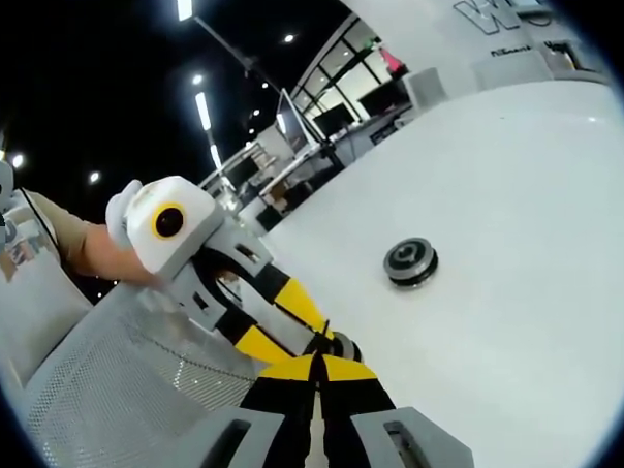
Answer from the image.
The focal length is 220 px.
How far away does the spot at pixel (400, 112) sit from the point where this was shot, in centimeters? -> About 186.0 cm.
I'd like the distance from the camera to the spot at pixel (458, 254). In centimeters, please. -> About 14.4 cm.
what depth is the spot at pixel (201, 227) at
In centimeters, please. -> About 15.6 cm.
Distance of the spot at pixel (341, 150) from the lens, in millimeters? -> About 2167 mm.
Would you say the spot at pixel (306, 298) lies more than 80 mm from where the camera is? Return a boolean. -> True
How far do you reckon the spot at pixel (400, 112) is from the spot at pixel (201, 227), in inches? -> About 91.9 in.
